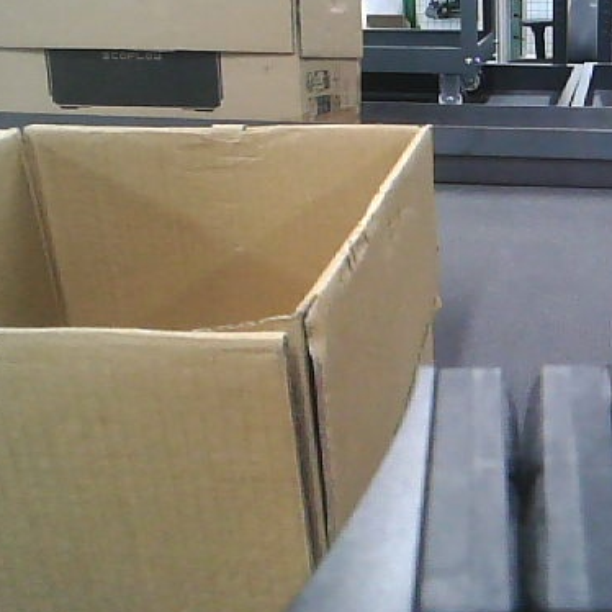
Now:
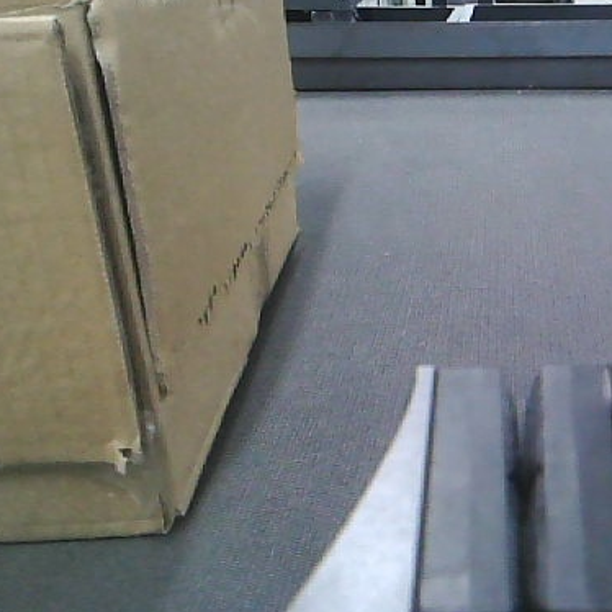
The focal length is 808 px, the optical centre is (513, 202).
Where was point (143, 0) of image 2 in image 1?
[342, 284]
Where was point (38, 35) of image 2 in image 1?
[271, 349]
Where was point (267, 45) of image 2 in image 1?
[420, 223]
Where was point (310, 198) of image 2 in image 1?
[441, 321]
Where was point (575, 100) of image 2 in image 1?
out of view
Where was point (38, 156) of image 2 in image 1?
[262, 435]
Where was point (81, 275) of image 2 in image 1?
[285, 522]
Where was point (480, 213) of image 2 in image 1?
[598, 352]
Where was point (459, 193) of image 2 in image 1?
[578, 324]
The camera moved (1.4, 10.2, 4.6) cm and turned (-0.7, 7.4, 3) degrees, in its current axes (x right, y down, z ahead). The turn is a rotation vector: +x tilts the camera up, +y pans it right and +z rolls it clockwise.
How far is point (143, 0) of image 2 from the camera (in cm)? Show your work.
Match in image 1: (342, 284)
Lens distortion: small
Corrected for the turn = (342, 284) rotated by (0.7, -7.4, -3) degrees = (234, 289)
Disparity in y = 289 - 0 = 289 px
Pixels from centre = 289 - 202 = 87 px
Depth = (focal length * move down - pixels from centre * move ahead) / disparity = (808 * 10.2 - 87 * 4.6) / 289 = (8241.6 - 400.2) / 289 = 7841.4 / 289 = 27.1 cm
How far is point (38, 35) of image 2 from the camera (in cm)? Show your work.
Match in image 1: (271, 349)
Lens distortion: small
Corrected for the turn = (271, 349) rotated by (0.7, -7.4, -3) degrees = (161, 362)
Disparity in y = 362 - 35 = 327 px
Pixels from centre = 362 - 202 = 160 px
Depth = (focal length * move down - pixels from centre * move ahead) / disparity = (808 * 10.2 - 160 * 4.6) / 327 = (8241.6 - 736) / 327 = 7505.6 / 327 = 23.0 cm
